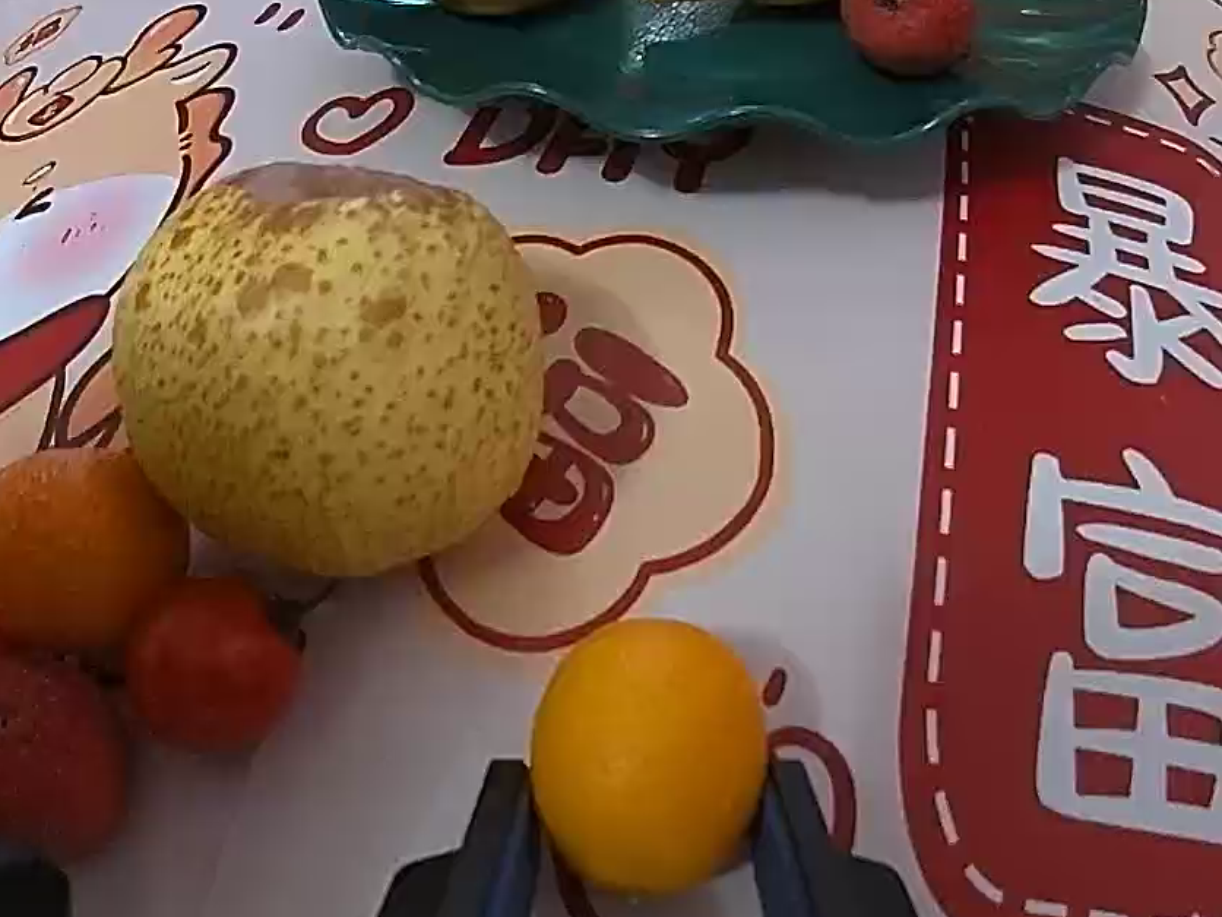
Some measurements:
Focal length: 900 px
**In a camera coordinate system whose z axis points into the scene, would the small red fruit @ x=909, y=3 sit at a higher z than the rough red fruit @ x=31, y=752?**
yes

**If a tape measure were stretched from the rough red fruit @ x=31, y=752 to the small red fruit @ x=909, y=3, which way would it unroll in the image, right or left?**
right

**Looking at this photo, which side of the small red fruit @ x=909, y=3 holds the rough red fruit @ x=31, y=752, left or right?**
left

